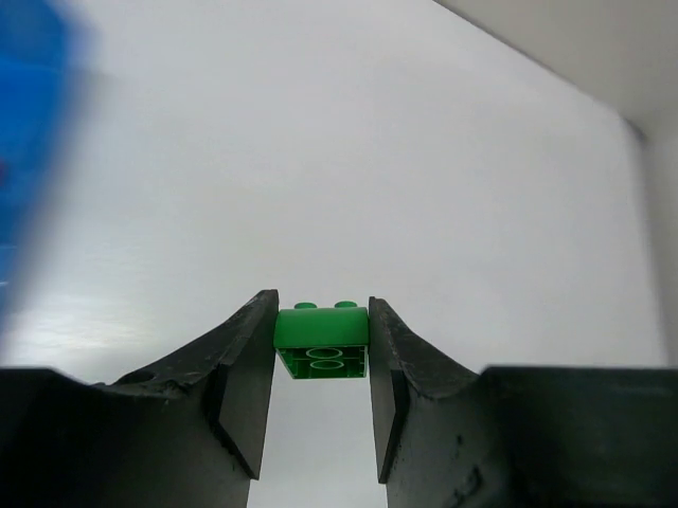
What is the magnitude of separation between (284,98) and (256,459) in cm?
38.3

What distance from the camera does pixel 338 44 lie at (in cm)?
47.8

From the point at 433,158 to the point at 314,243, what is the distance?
208 millimetres

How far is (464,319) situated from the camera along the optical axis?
1.554 feet

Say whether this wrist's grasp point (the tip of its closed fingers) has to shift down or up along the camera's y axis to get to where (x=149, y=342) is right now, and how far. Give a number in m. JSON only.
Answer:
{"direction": "down", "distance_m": 0.048}

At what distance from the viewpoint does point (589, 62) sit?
688 millimetres

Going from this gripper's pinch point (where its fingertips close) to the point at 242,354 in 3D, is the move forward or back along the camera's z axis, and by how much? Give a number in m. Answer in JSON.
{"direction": "back", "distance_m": 0.057}

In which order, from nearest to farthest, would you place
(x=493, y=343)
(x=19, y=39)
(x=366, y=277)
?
1. (x=19, y=39)
2. (x=366, y=277)
3. (x=493, y=343)

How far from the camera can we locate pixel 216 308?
344 millimetres

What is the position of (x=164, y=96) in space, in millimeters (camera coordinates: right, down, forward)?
(-154, -142, 364)

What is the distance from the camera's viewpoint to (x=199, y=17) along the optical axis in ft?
1.31

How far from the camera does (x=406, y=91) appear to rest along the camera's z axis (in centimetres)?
51.5

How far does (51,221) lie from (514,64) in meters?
0.66

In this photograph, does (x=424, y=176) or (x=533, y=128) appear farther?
(x=533, y=128)

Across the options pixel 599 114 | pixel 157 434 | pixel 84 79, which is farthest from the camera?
pixel 599 114

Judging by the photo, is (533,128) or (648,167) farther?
(648,167)

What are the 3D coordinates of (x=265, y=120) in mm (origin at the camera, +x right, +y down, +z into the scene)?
(-72, -136, 408)

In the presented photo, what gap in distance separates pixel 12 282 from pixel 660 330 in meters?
0.85

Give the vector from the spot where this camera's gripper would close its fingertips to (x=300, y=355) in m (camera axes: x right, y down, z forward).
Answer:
(-0.008, 0.019, 0.004)

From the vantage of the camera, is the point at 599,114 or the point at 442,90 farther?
the point at 599,114

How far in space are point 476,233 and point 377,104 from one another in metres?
0.20

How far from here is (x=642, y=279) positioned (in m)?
0.68

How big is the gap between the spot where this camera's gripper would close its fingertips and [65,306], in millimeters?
238

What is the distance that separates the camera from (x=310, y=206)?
1.348 feet

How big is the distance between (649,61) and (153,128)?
2.536ft

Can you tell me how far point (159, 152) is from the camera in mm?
351

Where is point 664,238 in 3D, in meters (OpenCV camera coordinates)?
(0.587, -0.035, 0.741)
